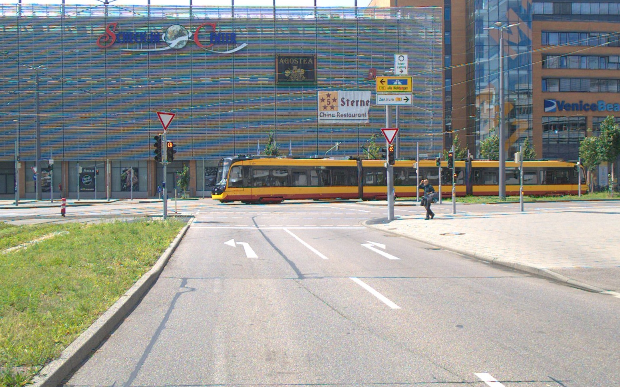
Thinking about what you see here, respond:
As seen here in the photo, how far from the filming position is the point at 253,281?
10675 millimetres

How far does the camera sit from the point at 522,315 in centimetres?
804

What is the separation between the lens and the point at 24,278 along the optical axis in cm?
1002

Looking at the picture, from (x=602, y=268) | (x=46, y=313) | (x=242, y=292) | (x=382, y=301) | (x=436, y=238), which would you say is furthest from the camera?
(x=436, y=238)

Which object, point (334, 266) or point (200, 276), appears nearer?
point (200, 276)

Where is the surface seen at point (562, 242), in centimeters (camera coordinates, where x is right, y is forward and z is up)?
(627, 1630, -116)

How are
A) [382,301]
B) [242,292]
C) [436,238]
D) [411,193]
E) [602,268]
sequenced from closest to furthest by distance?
1. [382,301]
2. [242,292]
3. [602,268]
4. [436,238]
5. [411,193]

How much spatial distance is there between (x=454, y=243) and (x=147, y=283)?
10.3 metres

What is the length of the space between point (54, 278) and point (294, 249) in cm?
718

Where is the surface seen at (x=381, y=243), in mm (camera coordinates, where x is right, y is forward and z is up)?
(1995, 18011, -1323)

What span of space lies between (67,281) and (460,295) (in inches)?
228

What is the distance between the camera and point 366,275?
11536mm

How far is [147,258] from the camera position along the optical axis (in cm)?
1243

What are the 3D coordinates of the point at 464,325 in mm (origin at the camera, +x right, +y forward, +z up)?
(1736, 7350, -1422)

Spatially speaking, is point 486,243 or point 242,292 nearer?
point 242,292

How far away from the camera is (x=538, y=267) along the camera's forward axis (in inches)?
487

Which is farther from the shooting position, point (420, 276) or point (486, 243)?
point (486, 243)

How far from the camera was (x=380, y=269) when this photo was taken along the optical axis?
41.2 ft

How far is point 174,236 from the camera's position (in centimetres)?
1791

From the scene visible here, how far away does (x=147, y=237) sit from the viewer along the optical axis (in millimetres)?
16848

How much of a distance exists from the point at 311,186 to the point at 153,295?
42.4m

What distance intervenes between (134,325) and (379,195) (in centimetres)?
4873

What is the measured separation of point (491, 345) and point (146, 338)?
3450 mm
